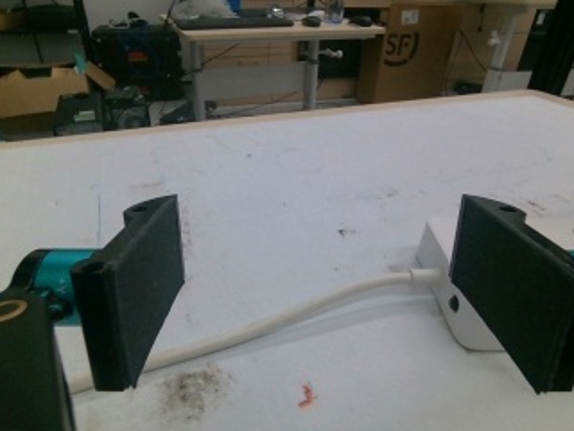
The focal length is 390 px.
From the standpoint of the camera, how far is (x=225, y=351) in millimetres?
203

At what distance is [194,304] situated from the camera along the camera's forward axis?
9.06 inches

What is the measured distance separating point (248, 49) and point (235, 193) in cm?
221.6

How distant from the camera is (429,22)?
97.82 inches

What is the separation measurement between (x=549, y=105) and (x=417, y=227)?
454 millimetres

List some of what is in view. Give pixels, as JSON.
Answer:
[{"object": "cord", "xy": [298, 315]}]

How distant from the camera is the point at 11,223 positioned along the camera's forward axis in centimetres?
29.4

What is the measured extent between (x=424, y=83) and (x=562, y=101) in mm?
2272

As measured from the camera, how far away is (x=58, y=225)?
0.960 feet

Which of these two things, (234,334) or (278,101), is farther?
(278,101)

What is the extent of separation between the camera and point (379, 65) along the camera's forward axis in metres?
2.536

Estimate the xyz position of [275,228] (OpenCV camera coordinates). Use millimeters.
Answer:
(-9, 10, 297)

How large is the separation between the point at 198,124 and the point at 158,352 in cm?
33.8

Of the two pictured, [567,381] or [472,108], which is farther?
[472,108]

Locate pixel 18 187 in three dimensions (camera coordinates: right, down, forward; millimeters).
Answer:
(-236, -25, 339)

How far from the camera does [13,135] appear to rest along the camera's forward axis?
6.787ft

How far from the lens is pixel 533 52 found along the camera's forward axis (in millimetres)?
2284

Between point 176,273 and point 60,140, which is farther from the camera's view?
point 60,140
